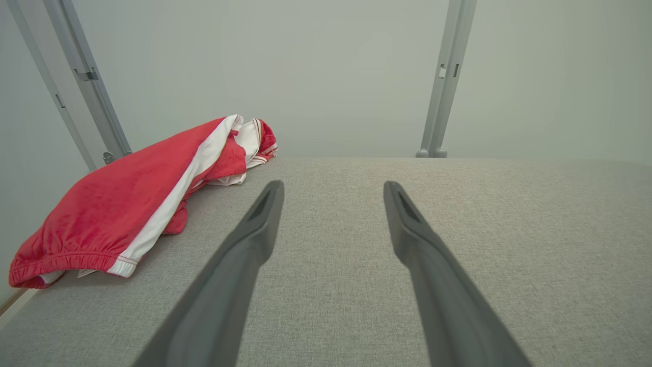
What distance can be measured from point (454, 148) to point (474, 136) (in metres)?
0.065

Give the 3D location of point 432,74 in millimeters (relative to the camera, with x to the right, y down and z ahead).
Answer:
(287, -273, 651)

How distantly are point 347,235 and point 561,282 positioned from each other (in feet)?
0.717

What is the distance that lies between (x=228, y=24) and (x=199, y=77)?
6.19 inches

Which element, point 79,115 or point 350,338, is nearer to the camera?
point 350,338

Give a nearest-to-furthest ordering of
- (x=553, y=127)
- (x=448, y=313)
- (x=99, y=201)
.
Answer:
(x=448, y=313) → (x=99, y=201) → (x=553, y=127)

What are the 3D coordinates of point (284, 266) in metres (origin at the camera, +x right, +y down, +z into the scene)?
(-0.041, 0.093, 0.257)

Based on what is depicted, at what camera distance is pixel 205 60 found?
62.7cm

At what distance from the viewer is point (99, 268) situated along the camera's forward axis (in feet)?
0.750

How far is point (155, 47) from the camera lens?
608 mm

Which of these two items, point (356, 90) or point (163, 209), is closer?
point (163, 209)

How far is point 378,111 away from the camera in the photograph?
0.703 metres

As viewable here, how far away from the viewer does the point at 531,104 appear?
691 millimetres

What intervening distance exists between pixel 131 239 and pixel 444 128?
0.765 m

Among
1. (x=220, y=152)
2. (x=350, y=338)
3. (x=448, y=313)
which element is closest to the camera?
(x=448, y=313)

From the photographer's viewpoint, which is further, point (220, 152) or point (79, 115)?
point (79, 115)

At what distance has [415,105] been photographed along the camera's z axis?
2.276 feet

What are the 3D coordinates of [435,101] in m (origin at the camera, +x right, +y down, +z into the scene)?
(0.311, -0.212, 0.689)

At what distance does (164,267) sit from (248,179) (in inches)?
6.81

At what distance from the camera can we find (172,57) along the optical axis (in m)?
0.622

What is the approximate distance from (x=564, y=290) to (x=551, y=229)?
0.095 metres

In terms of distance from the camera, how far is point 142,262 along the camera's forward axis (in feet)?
0.882

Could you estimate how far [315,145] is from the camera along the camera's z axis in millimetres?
756
